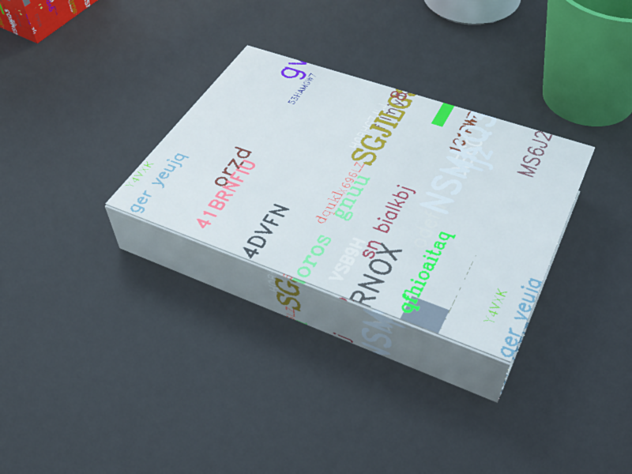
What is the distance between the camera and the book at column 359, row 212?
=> Looking through the camera, the book at column 359, row 212 is about 15.1 inches away.
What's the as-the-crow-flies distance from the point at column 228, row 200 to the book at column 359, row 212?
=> The book at column 359, row 212 lies at a distance from the point at column 228, row 200 of about 2.6 inches.
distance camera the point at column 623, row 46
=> The point at column 623, row 46 has a depth from the camera of 16.3 inches.
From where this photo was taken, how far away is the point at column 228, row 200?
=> The point at column 228, row 200 appears at a camera distance of 15.4 inches.
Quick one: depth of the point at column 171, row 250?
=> The camera is separated from the point at column 171, row 250 by 15.5 inches.
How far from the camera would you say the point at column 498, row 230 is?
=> The distance between the lens and the point at column 498, row 230 is 14.7 inches.
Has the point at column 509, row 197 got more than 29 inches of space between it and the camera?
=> nope
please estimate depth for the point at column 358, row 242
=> From the lens, the point at column 358, row 242 is about 14.6 inches away.
